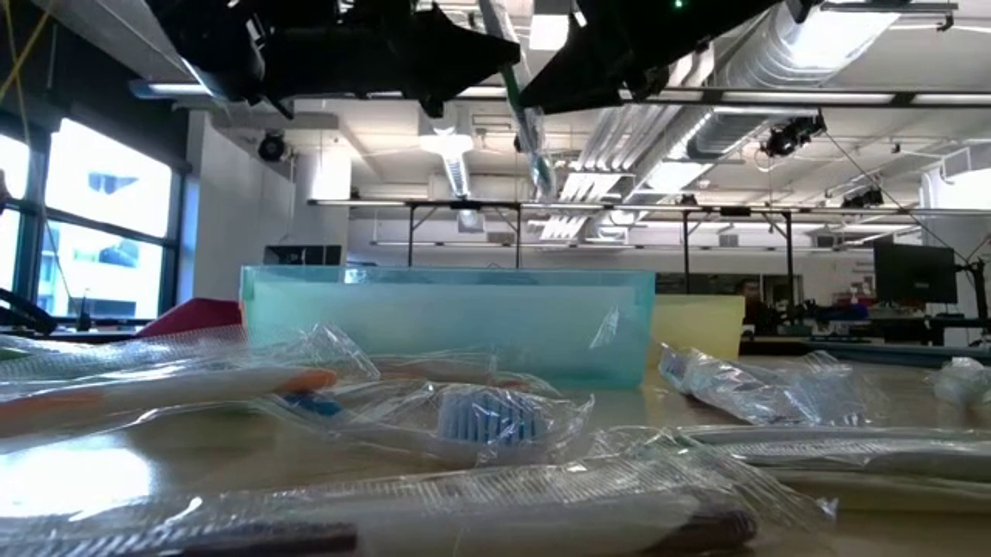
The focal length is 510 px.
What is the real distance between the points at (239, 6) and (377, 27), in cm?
10.6
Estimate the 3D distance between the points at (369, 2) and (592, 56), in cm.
19.5
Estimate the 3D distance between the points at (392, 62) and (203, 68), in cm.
14.8
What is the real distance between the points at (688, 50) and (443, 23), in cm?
19.4
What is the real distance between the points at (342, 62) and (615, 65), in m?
0.225
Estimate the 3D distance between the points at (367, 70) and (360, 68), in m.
0.006
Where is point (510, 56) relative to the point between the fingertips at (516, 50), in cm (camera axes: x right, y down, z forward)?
-0.6, 0.8, -0.5
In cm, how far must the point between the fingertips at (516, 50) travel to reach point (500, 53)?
1.9
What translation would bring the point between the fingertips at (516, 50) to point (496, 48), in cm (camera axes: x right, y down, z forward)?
-1.7, 0.4, -1.2
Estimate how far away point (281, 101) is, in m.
0.426
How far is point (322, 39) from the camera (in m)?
0.413
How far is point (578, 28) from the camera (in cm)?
36.0
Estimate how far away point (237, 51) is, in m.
0.408
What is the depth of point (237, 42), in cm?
40.8
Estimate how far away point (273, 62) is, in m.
0.416
